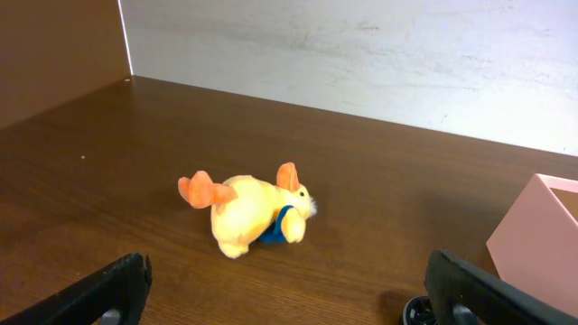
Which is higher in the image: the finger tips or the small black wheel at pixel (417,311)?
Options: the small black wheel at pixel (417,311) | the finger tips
the finger tips
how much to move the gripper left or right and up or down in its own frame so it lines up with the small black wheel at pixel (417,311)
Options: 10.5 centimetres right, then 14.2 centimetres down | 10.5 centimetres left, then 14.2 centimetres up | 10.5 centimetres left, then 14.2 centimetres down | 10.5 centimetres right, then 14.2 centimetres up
10.5 centimetres right, then 14.2 centimetres down
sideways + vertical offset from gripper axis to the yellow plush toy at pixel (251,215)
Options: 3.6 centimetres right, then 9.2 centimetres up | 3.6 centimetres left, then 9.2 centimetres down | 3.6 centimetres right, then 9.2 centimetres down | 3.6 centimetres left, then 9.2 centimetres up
3.6 centimetres left, then 9.2 centimetres down
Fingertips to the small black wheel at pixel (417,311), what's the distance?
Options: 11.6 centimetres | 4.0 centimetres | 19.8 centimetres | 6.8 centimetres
19.8 centimetres
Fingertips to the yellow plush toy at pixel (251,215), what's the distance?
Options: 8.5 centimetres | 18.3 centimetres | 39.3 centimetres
18.3 centimetres
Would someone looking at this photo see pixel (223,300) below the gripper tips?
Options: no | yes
yes
